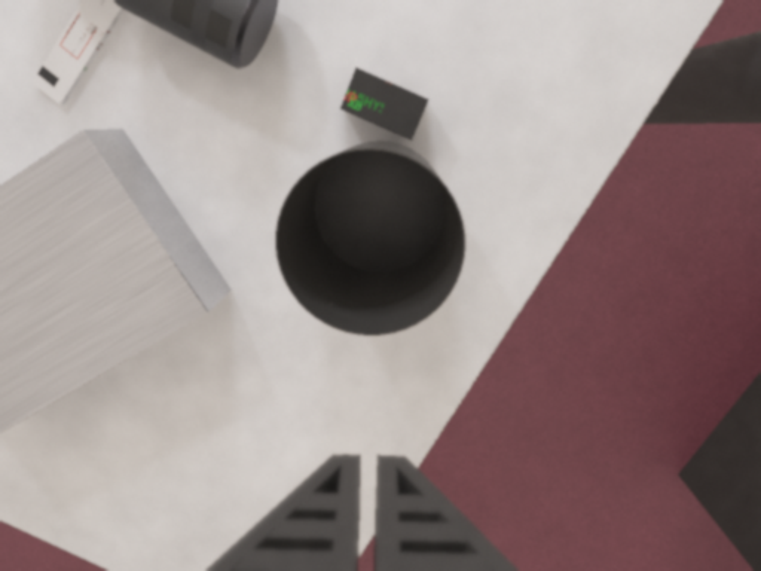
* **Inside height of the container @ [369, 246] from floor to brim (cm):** 16.9 cm
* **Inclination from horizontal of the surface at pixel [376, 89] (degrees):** 0°
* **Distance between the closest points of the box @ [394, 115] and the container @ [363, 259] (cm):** 0.7 cm
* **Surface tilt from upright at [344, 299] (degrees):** 0°
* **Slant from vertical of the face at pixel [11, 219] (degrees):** 90°
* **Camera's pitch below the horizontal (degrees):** 74°
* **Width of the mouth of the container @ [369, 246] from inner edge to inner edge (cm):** 11.9 cm
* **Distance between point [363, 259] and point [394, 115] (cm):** 13.7 cm
